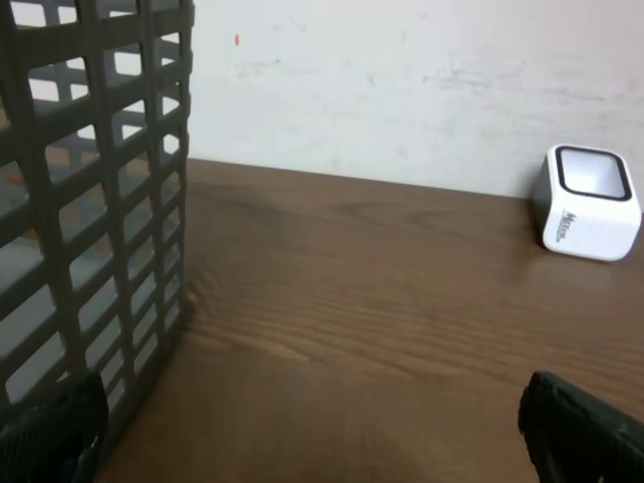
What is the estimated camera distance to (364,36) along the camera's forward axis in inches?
20.70

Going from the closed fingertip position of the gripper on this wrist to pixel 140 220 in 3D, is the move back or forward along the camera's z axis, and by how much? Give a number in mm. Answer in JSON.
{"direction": "forward", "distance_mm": 118}

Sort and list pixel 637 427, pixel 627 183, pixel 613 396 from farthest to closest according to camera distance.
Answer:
pixel 627 183 → pixel 613 396 → pixel 637 427

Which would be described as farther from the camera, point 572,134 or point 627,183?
point 572,134

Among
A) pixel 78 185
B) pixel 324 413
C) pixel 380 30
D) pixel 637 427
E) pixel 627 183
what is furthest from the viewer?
pixel 380 30

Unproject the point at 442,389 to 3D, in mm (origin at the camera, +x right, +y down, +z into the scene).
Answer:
(85, 106, 311)

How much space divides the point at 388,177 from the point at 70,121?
500 mm

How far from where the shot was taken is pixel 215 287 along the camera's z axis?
15.14 inches

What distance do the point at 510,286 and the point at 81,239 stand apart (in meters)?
0.381

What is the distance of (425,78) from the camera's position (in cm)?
53.9

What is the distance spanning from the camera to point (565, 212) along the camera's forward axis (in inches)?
18.03

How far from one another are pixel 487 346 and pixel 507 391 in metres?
0.044

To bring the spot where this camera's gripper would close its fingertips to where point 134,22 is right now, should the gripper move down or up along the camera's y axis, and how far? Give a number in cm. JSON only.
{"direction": "up", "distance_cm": 11.9}

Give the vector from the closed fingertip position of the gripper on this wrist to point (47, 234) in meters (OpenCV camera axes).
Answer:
(-0.089, -0.036, 0.048)

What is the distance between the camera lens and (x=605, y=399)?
317mm

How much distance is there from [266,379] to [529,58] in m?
0.467

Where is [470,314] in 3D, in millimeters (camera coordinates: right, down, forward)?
(129, 64, 384)

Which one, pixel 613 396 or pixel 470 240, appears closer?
pixel 613 396

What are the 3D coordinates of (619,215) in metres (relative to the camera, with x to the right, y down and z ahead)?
(0.300, -0.026, 0.445)

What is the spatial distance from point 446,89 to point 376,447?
43.4 cm

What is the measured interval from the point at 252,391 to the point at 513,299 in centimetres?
25.4

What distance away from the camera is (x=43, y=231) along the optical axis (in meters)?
0.141

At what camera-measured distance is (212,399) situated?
28.7 centimetres

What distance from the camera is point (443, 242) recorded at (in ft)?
1.593

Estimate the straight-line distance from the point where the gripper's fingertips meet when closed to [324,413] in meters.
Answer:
0.207

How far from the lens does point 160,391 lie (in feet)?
0.949

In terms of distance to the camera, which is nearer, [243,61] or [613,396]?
[613,396]
